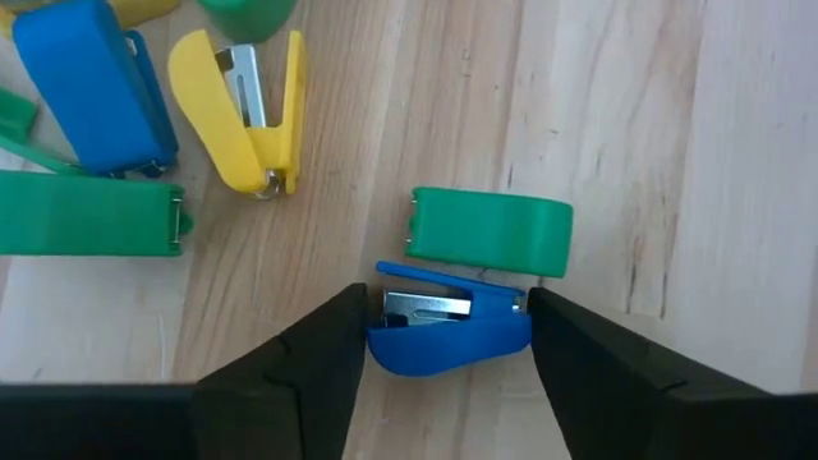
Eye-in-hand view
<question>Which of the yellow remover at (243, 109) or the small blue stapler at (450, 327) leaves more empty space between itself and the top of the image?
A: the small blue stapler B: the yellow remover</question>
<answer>A</answer>
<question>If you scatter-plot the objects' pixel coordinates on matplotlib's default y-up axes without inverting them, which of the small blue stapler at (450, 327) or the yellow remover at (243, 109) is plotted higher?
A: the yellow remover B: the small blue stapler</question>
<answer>B</answer>
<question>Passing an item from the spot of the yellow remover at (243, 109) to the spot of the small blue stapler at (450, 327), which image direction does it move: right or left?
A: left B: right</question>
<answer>B</answer>
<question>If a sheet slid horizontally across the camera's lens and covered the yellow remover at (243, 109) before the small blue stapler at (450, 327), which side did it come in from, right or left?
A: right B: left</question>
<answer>B</answer>
